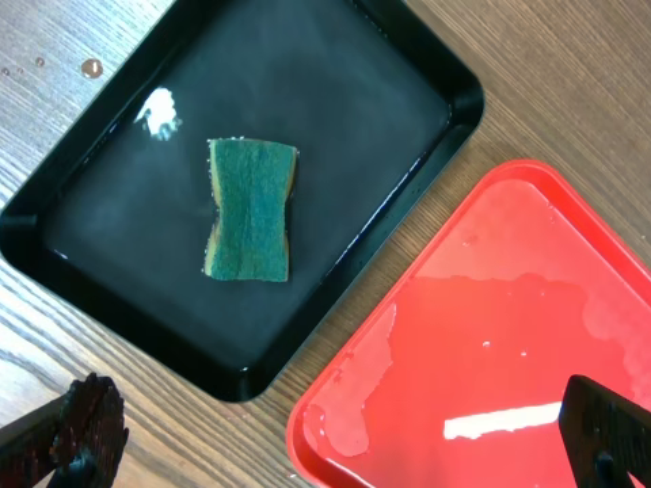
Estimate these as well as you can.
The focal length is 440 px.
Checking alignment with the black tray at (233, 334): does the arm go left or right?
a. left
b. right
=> a
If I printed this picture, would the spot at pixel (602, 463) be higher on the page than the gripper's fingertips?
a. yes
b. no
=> b
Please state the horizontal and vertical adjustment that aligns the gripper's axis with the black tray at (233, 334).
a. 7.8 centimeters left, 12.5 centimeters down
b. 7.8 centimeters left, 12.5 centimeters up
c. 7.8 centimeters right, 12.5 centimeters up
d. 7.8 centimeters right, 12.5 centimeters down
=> a
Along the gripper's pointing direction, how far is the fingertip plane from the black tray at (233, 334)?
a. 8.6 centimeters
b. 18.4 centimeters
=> b
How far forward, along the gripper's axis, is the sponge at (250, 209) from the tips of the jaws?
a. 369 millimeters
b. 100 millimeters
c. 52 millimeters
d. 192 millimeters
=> d
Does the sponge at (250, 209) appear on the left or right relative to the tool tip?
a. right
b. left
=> b
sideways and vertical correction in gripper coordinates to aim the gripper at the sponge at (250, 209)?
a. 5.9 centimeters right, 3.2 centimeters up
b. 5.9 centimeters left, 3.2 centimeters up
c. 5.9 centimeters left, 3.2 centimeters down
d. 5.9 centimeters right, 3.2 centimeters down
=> c
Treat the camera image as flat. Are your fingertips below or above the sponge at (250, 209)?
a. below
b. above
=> a
